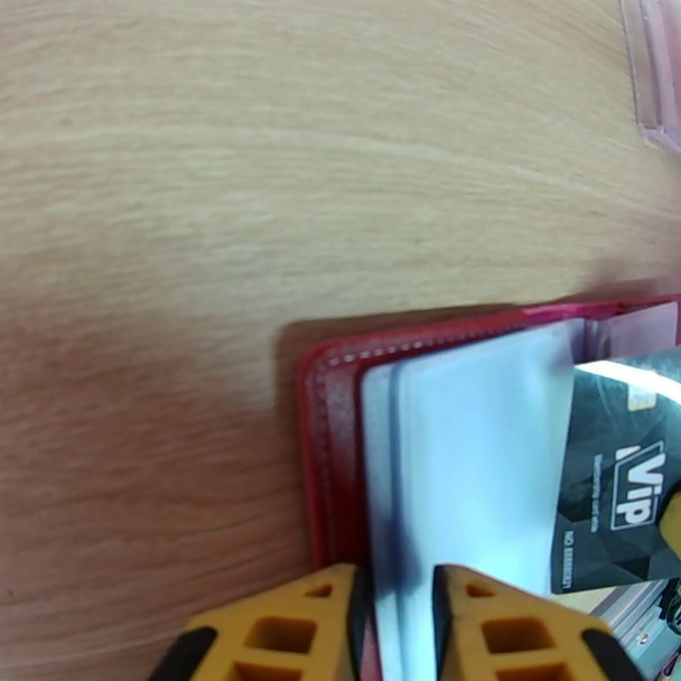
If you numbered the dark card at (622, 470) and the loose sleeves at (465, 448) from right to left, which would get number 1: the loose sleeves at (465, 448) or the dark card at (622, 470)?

The dark card.

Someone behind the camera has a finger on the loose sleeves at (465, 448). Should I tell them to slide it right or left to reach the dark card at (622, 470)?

Right.

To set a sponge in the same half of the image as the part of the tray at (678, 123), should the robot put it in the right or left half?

Right.

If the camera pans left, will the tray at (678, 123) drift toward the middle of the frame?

No.

